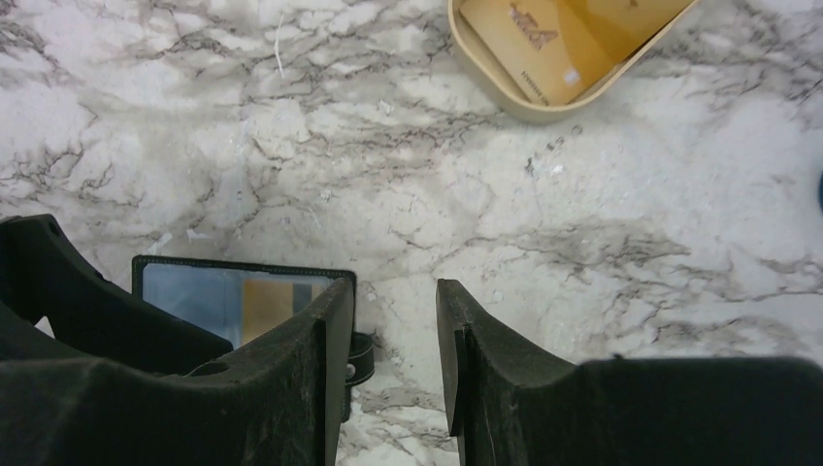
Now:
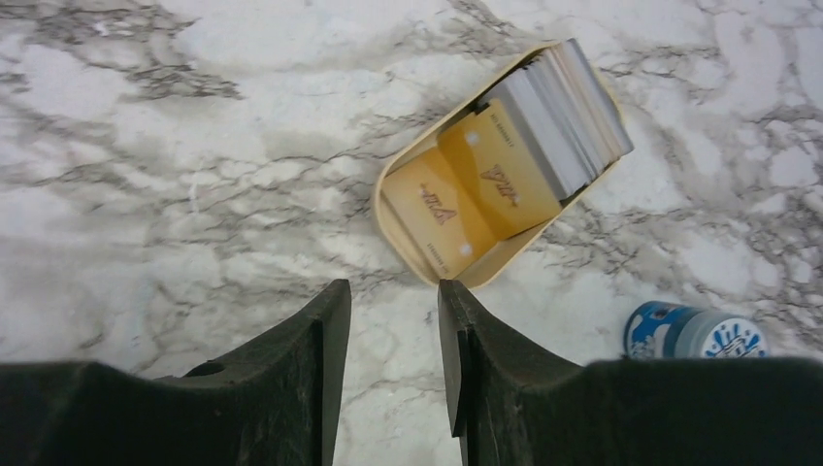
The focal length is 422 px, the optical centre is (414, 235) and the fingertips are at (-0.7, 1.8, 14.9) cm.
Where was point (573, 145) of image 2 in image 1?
out of view
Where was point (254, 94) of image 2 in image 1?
out of view
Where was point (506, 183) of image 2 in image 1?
out of view
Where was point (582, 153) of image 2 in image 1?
out of view
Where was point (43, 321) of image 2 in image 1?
[169, 179]
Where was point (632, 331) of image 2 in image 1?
out of view
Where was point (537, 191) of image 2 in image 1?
out of view
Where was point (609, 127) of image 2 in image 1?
out of view
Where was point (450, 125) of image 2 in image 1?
out of view
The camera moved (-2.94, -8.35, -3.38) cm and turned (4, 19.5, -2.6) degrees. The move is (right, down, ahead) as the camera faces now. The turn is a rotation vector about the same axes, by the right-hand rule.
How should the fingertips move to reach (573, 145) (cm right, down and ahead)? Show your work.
Same point in image 1: out of view, so can't triangulate
Depth ≈ 27.1 cm
Right of the camera = (x − centre x) × depth / focal length = (573 − 414) × 27.1 / 422 = 10.2 cm
Down from the camera = (y − centre y) × depth / focal length = (145 − 235) × 27.1 / 422 = -5.8 cm
Offset = (right, down, depth) − fingertips = (10.2, -5.8, 27.1) − (-0.7, 1.8, 14.9) = (10.9, -7.6, 12.2) cm
Is that point where the fingertips would close? no
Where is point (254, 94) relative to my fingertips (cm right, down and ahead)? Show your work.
Same point in image 1: out of view, so can't triangulate
Depth ≈ 28.2 cm
Right of the camera = (x − centre x) × depth / focal length = (254 − 414) × 28.2 / 422 = -10.7 cm
Down from the camera = (y − centre y) × depth / focal length = (94 − 235) × 28.2 / 422 = -9.4 cm
Offset = (right, down, depth) − fingertips = (-10.7, -9.4, 28.2) − (-0.7, 1.8, 14.9) = (-10.0, -11.2, 13.3) cm
Is that point where the fingertips would close? no
